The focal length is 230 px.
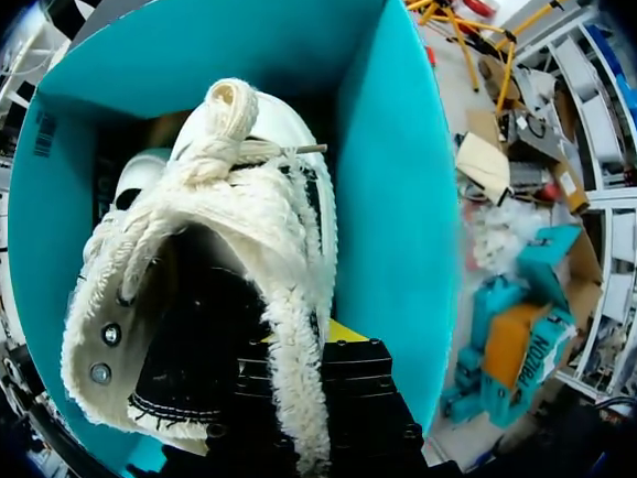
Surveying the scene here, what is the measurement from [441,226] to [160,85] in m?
0.242

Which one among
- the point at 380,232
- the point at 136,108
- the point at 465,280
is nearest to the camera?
the point at 380,232

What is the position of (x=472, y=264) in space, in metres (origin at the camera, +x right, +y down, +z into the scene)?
(0.786, 0.135, 1.002)

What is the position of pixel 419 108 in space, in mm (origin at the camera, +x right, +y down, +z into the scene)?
(45, -58, 86)

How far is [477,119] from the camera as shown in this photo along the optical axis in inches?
40.53

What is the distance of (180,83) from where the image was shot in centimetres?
14.7

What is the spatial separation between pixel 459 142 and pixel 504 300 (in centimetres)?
84.0

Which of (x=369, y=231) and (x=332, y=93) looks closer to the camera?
(x=369, y=231)

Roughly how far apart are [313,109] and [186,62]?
0.133 meters

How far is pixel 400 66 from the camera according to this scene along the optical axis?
9.0cm

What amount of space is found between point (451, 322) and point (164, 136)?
29.4 centimetres

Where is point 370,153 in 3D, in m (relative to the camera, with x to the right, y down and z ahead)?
(0.033, -0.054, 0.138)

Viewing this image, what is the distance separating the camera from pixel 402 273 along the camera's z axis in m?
0.113

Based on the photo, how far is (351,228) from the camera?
0.178m

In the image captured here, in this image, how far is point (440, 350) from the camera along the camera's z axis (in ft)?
0.269

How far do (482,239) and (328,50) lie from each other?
3.829ft

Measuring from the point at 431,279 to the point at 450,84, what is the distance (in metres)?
1.543

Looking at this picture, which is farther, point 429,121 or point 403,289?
point 403,289

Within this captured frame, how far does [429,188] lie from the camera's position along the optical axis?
3.52 inches

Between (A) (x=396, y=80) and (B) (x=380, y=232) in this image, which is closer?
(A) (x=396, y=80)

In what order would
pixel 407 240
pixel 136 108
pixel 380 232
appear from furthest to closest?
1. pixel 136 108
2. pixel 380 232
3. pixel 407 240

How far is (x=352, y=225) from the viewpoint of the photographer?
17.6 cm

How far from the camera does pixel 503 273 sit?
3.101 ft
